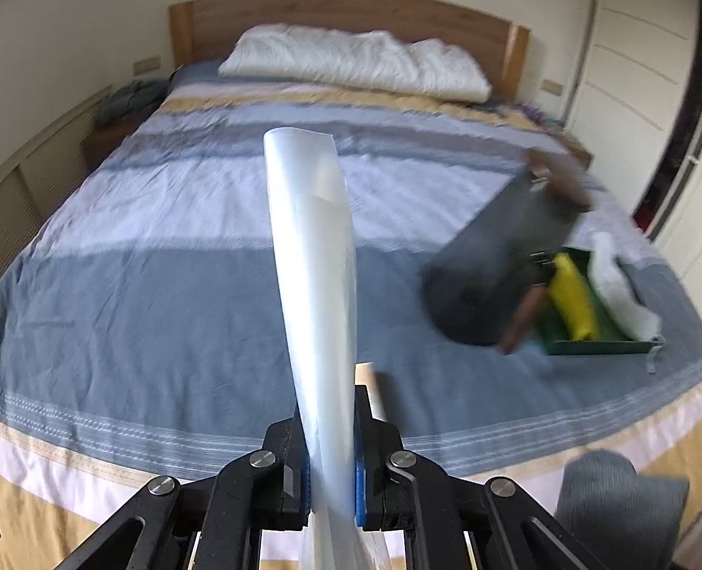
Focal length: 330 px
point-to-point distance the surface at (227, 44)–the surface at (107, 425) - 172 cm
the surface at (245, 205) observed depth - 56 cm
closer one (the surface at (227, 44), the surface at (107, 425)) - the surface at (107, 425)
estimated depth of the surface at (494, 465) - 29 cm
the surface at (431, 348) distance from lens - 39 cm
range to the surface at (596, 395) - 36 cm
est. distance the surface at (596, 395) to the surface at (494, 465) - 21 cm
